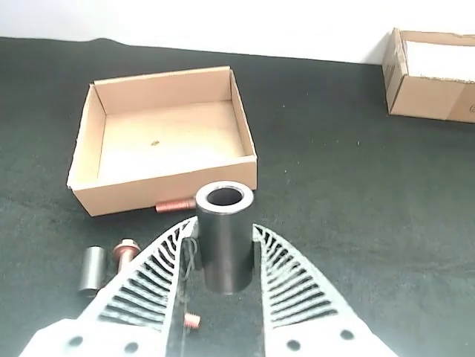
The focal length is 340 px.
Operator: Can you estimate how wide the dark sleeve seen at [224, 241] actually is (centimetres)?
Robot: Approx. 1.9cm
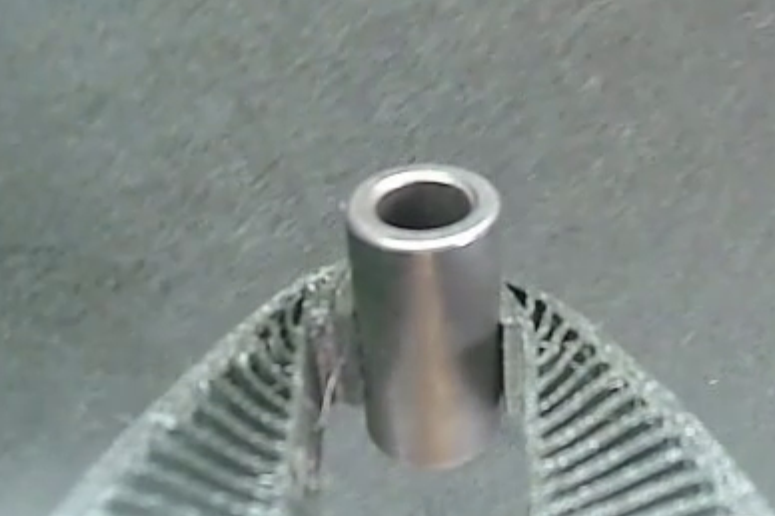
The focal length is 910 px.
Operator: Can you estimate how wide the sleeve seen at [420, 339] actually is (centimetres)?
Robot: Approx. 1.8cm
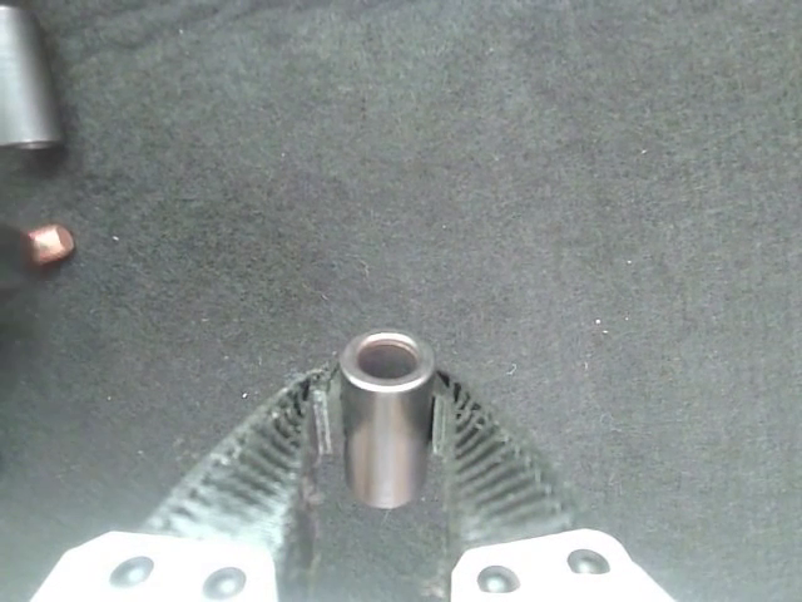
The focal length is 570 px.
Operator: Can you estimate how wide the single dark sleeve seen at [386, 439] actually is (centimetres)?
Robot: Approx. 1.9cm
